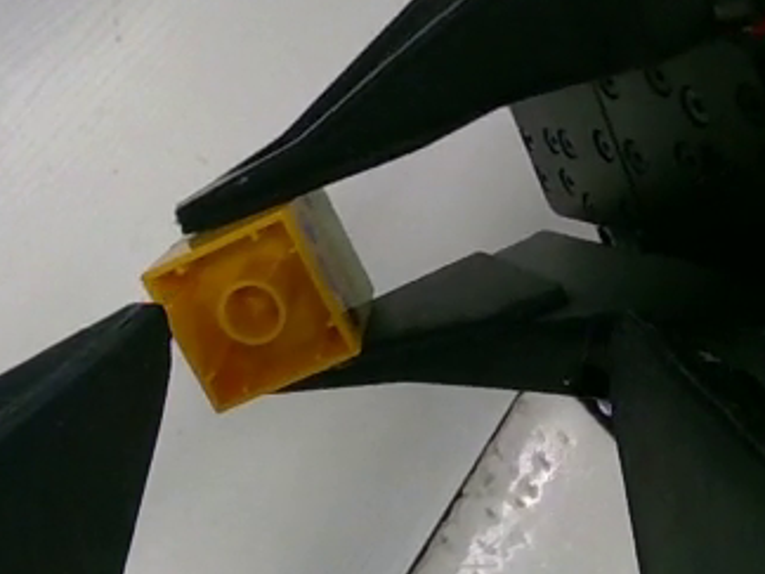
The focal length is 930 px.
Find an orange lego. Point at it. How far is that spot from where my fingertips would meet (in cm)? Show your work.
Where the fingertips would meet: at (383, 325), depth ≈ 14.9 cm
Orange lego: at (263, 298), depth ≈ 17.9 cm
Forward = object depth - fingertip depth = 17.9 - 14.9 = 3.0 cm
Right of the fingertips ≈ -2.4 cm
Down from the fingertips ≈ -0.2 cm
Straight-line distance = √(forward² + right² + down²) = √(3.0² + (-2.4)² + (-0.2)²) = 3.8 cm
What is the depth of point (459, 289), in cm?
19.7
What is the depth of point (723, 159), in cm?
14.2
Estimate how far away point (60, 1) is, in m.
0.41
